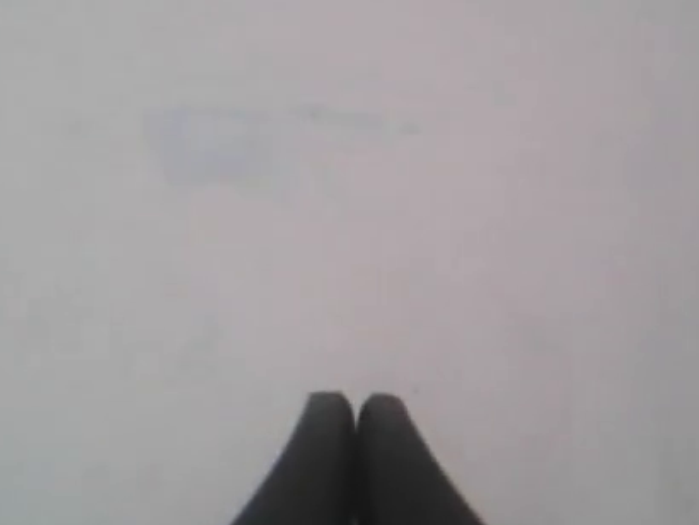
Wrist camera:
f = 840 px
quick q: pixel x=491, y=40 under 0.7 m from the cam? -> Yes.
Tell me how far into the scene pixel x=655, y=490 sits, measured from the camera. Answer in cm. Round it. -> Estimated at 29 cm.
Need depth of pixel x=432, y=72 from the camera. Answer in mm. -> The camera is 358 mm from pixel x=432, y=72.
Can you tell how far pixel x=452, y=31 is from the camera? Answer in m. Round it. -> 0.37 m from the camera.
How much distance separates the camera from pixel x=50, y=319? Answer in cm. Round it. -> Somewhere near 30 cm.
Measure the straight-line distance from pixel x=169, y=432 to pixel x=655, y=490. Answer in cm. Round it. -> About 17 cm, straight-line.
